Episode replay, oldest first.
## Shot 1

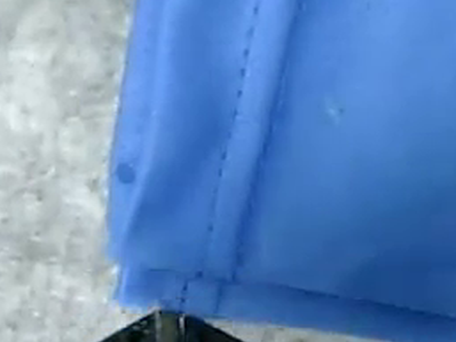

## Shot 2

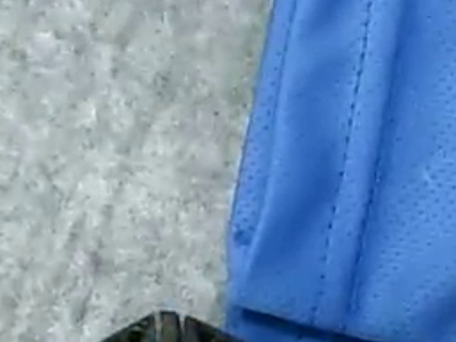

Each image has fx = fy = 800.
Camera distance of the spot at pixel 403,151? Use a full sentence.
The camera depth at the spot at pixel 403,151 is 5.1 in.
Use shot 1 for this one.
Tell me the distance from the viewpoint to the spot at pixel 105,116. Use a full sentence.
The spot at pixel 105,116 is at a depth of 5.0 in.
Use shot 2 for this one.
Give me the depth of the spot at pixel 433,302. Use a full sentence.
The distance from the camera to the spot at pixel 433,302 is 5.1 in.
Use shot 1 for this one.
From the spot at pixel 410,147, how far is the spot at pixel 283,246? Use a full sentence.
The estimated distance from the spot at pixel 283,246 to the spot at pixel 410,147 is 0.9 in.
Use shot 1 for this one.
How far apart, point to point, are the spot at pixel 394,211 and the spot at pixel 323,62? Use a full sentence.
The Euclidean distance from the spot at pixel 394,211 to the spot at pixel 323,62 measures 1.0 in.
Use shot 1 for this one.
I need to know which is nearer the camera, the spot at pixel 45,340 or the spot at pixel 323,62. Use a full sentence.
Of the spot at pixel 45,340 and the spot at pixel 323,62, the shallower in depth is the spot at pixel 323,62.
